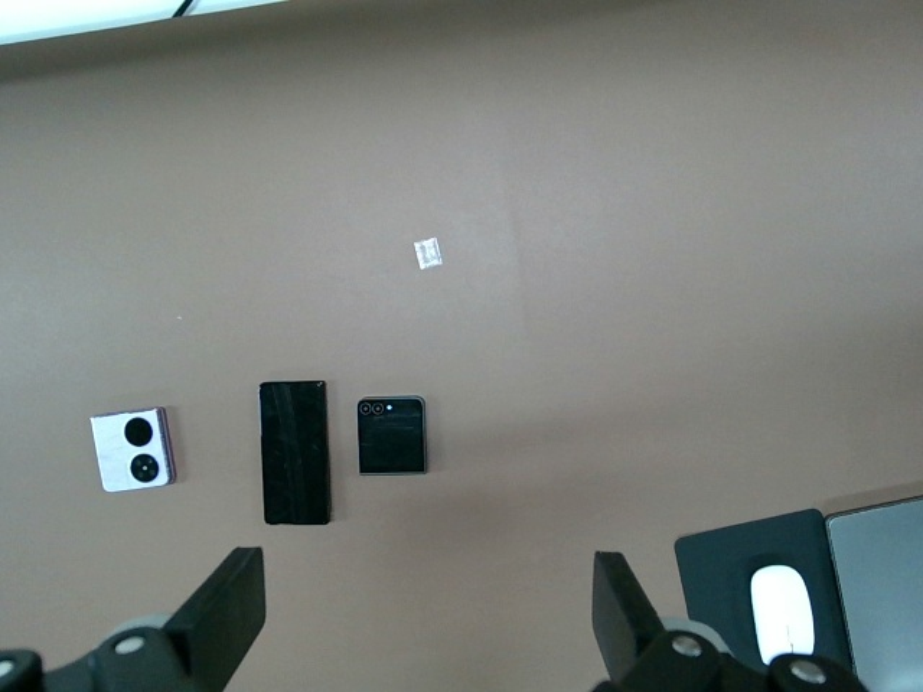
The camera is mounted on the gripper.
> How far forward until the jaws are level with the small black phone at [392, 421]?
43.6 centimeters
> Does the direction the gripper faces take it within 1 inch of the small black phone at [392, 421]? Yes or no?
no
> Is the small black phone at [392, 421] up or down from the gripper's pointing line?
down
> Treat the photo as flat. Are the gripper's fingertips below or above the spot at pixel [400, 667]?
above
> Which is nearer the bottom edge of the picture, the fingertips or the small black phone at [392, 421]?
the fingertips
